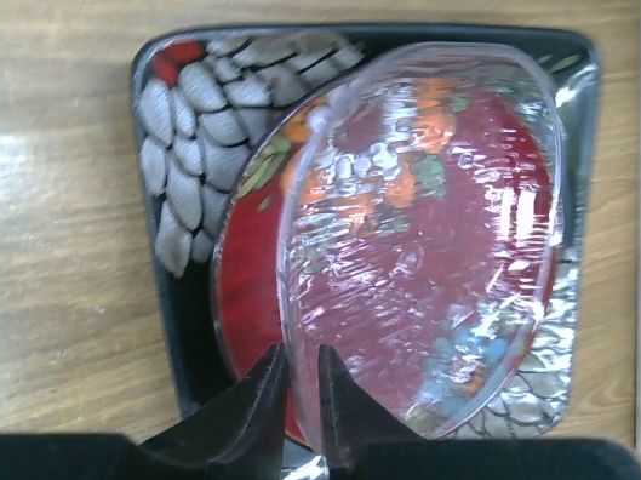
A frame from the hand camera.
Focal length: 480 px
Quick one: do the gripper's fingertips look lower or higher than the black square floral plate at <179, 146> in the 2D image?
The gripper's fingertips are lower in the 2D image.
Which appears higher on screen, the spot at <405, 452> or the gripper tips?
The gripper tips are higher in the frame.
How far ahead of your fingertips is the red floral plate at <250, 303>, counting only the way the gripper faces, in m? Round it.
Around 0.02 m to go.
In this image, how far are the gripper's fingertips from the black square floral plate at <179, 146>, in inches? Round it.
3 in, roughly.
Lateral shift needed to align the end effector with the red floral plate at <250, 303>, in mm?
Close to 18 mm left.
